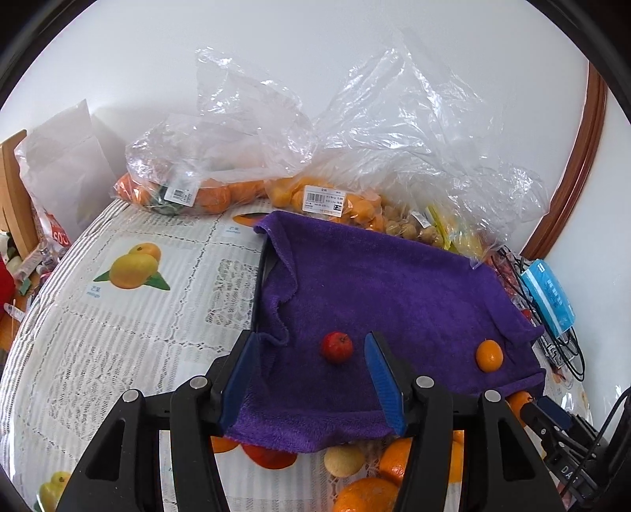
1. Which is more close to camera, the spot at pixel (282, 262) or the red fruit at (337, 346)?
The red fruit at (337, 346) sits closer.
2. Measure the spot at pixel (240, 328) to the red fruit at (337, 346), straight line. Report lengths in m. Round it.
roughly 0.08m
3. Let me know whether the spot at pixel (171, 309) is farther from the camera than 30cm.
no
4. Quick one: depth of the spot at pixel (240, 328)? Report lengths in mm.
Roughly 184mm.
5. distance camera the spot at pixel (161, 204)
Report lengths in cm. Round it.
It's about 24cm away.
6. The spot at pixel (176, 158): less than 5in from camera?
no
